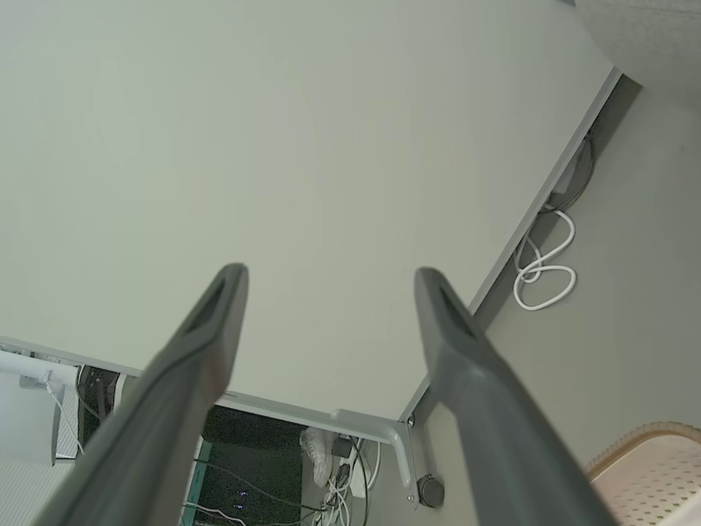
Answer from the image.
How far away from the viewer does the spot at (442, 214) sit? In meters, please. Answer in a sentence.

Seen from the camera, the spot at (442, 214) lies at a depth of 0.793 metres.

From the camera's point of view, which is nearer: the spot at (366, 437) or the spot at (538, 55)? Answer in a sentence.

Of the spot at (366, 437) and the spot at (538, 55), the shallower in depth is the spot at (538, 55).

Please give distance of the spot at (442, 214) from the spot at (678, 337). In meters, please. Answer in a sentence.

The distance of the spot at (442, 214) from the spot at (678, 337) is about 0.399 metres.

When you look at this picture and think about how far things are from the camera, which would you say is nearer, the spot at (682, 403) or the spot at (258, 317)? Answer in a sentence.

From the camera's viewpoint, the closer of the spot at (682, 403) and the spot at (258, 317) is the spot at (682, 403).

